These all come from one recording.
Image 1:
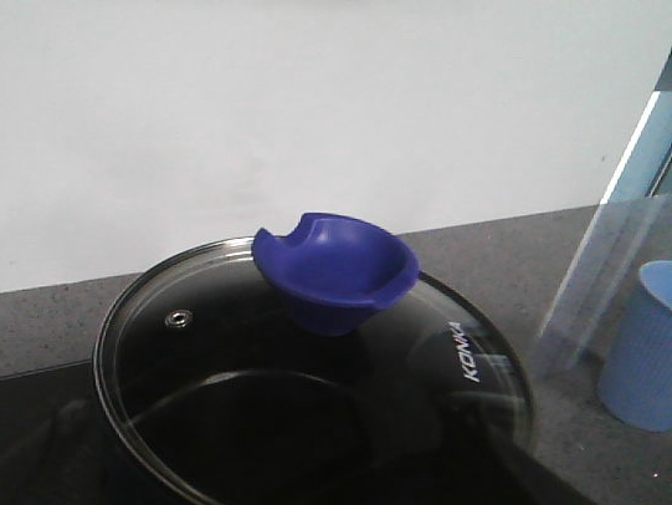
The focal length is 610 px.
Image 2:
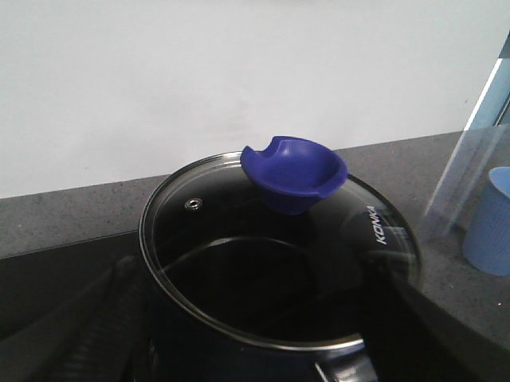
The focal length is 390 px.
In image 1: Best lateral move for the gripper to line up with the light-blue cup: right.
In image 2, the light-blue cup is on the right.
